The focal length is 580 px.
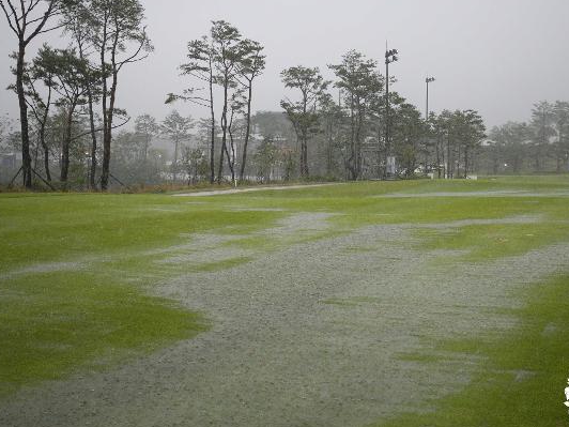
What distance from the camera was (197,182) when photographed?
44821mm

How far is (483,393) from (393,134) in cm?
7481

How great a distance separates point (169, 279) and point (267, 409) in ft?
15.9

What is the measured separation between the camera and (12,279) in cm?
910

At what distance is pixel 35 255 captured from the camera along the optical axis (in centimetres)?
1095

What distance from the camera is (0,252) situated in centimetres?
1106

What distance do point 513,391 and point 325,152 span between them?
74887mm

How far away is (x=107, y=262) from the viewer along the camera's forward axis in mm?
10476

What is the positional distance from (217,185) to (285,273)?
3092 centimetres

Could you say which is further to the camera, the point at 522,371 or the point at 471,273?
the point at 471,273

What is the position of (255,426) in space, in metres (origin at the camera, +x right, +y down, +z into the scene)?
(-0.23, 1.66, 4.48)

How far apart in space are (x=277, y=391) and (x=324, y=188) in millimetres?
29520

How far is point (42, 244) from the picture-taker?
11.9 metres

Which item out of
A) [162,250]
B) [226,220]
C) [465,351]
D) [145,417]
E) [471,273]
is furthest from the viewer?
[226,220]

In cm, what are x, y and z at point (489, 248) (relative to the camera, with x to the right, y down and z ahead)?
(419, 72, 1167)

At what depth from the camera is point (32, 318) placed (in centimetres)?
708

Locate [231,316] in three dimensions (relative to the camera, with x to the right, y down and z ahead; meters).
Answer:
(-0.68, 1.31, 7.38)

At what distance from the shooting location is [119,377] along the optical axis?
541 cm

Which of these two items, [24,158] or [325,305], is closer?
[325,305]

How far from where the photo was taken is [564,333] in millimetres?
6348

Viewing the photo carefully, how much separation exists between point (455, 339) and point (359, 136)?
67.7 meters

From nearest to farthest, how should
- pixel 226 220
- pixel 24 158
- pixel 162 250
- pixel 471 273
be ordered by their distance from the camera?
pixel 471 273 → pixel 162 250 → pixel 226 220 → pixel 24 158

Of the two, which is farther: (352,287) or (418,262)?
(418,262)
